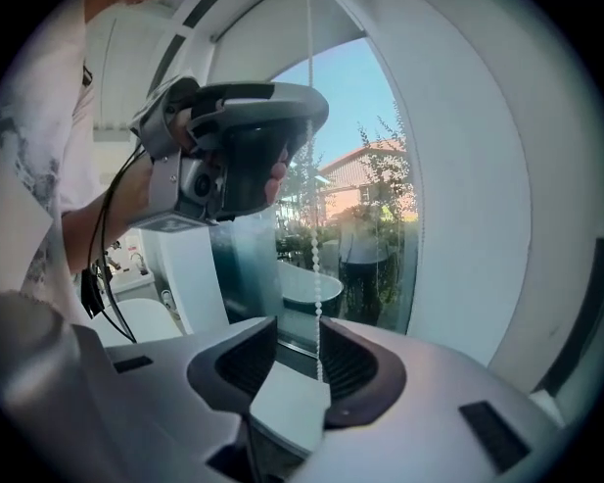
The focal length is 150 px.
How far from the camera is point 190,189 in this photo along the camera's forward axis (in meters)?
0.097

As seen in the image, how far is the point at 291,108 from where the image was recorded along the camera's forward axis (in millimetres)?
91

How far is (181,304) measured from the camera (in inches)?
21.96

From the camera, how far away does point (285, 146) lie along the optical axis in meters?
0.119

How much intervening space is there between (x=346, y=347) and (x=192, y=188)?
0.498 feet

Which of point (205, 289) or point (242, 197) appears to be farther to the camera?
point (205, 289)

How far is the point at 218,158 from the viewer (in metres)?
0.118

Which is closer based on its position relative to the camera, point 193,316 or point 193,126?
point 193,126

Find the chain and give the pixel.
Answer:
(311, 177)

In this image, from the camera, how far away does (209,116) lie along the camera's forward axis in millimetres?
83

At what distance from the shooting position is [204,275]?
644 mm

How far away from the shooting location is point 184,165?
3.62 inches

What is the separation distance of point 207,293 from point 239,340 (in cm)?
77.0

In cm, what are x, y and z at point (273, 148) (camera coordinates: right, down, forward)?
(-2.5, -8.2, 11.7)

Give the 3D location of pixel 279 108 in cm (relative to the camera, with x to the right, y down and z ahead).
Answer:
(-1.7, -10.1, 8.9)

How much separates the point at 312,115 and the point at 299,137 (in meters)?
0.024

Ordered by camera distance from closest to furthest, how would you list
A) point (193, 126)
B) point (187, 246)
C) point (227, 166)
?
point (193, 126), point (227, 166), point (187, 246)

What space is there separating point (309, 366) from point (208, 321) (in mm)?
561
